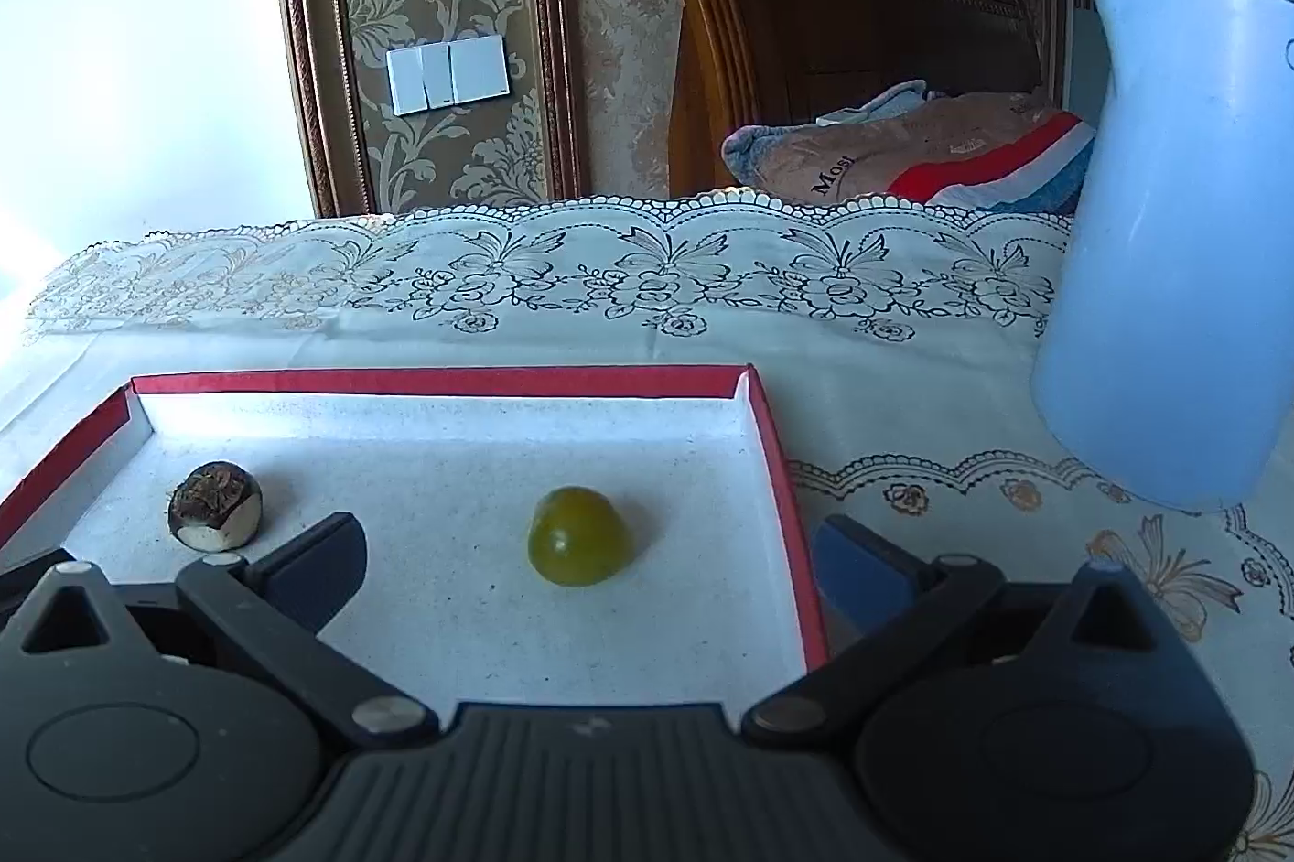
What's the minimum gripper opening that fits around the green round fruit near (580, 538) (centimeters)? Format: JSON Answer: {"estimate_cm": 3.4}
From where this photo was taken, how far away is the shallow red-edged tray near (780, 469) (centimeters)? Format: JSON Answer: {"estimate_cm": 22.2}
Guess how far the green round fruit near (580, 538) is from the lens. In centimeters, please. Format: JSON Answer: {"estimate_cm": 21.1}
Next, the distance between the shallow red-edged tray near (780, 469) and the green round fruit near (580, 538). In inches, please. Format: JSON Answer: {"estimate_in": 2.8}
